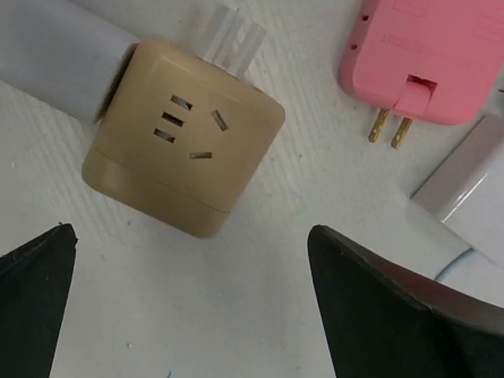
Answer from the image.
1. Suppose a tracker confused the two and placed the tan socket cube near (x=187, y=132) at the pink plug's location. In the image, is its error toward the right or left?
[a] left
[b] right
[b]
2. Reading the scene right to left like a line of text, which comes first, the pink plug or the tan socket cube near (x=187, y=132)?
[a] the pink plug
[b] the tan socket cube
[a]
